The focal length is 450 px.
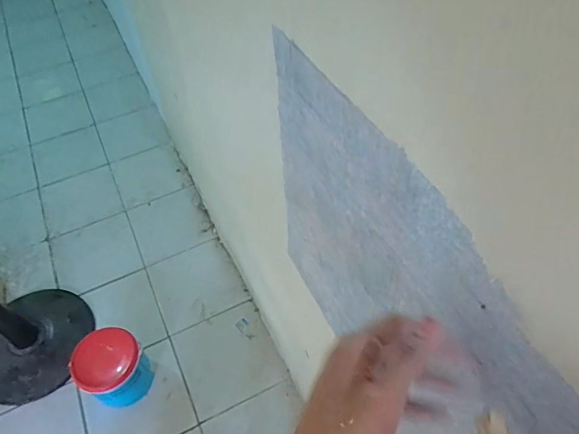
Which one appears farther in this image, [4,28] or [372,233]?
[4,28]

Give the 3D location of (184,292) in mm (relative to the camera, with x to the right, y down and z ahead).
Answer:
(-367, 263, 1589)

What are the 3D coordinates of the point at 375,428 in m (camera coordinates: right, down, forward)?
(0.048, 0.117, 0.249)

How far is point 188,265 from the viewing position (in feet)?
5.414

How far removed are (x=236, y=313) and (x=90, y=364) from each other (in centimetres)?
47.3

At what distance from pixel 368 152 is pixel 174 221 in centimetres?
149.8

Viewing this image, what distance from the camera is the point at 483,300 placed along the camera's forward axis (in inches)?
10.88

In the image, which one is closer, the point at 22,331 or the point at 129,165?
the point at 22,331

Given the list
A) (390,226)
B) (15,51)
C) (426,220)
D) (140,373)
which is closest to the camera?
(426,220)

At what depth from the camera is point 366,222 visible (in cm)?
39.3

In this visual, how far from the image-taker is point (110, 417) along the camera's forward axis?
4.406 ft

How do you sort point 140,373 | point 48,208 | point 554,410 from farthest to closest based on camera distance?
point 48,208 > point 140,373 > point 554,410

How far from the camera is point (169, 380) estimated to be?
140.0 centimetres

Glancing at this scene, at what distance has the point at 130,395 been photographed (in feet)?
4.491

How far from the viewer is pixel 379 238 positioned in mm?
379

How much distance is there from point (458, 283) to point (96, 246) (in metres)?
1.634

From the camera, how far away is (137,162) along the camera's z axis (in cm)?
192.0

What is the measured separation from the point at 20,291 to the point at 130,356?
0.598 metres

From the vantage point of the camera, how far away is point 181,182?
1856 mm

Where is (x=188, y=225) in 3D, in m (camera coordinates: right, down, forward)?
(-0.386, 0.030, 1.740)

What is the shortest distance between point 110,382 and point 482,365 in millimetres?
1146

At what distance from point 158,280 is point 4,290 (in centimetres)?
53.0

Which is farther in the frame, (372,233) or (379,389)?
(372,233)
